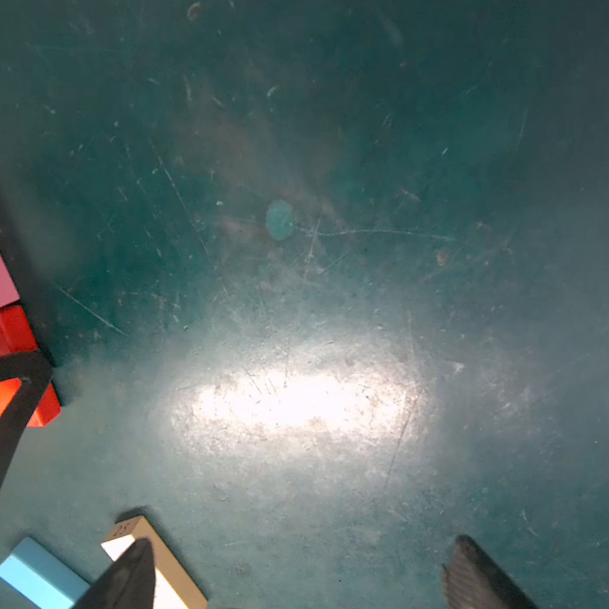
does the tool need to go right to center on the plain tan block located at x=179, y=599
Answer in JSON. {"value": false}
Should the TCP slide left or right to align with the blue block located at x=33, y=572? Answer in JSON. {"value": "left"}
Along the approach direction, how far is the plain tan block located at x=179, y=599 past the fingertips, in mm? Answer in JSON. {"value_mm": 90}
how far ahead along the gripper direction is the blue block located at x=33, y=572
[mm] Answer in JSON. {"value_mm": 107}
